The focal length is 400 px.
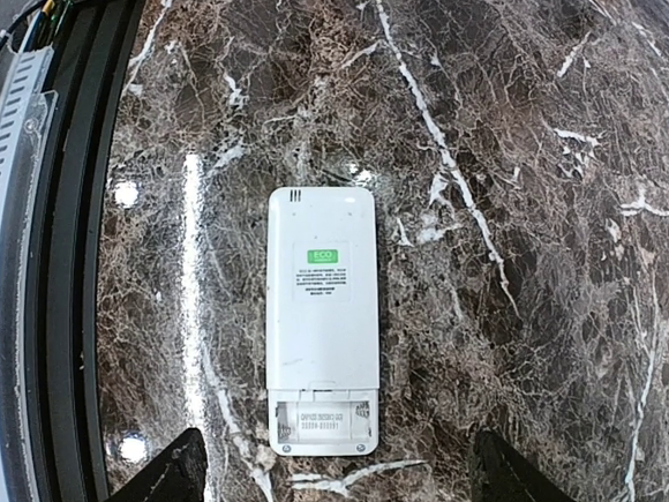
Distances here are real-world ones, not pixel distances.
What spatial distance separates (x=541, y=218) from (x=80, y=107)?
32.0 centimetres

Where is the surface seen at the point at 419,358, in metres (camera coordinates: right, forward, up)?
(0.045, 0.201, -0.057)

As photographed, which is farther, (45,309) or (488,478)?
(45,309)

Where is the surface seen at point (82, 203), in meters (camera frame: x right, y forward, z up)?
(-0.159, 0.214, 0.030)

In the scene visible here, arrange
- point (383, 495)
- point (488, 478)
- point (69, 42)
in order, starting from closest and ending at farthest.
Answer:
point (488, 478)
point (383, 495)
point (69, 42)

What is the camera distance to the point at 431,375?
0.652 ft

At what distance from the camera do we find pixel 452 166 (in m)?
0.226

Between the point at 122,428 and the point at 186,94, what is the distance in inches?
8.24

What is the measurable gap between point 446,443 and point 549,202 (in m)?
0.157

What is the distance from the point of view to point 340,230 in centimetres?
19.6

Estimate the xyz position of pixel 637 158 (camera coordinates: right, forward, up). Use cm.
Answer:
(23.1, 23.5, 7.0)

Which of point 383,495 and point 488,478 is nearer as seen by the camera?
point 488,478

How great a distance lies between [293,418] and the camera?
6.99 inches

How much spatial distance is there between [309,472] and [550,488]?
15.3 centimetres

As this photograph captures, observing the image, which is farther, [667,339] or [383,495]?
[667,339]

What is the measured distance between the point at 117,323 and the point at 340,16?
251 millimetres

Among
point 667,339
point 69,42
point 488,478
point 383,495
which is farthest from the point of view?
point 69,42

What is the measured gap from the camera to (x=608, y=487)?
0.182 m

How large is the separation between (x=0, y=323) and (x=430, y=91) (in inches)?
12.68

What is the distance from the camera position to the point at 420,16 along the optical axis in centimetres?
25.4

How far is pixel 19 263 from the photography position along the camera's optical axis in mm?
201

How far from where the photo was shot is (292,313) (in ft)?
0.613

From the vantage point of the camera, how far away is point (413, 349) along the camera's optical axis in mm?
202
